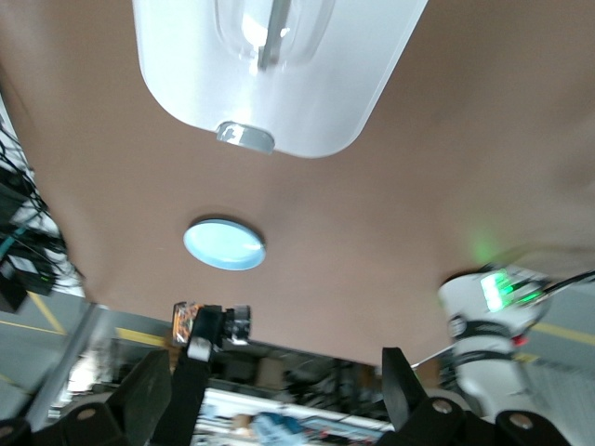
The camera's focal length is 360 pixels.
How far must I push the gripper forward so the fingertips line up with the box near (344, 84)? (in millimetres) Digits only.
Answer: 215
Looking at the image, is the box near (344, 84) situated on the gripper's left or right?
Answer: right
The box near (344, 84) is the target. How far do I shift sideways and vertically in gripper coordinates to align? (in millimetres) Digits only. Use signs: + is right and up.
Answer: (58, 176)
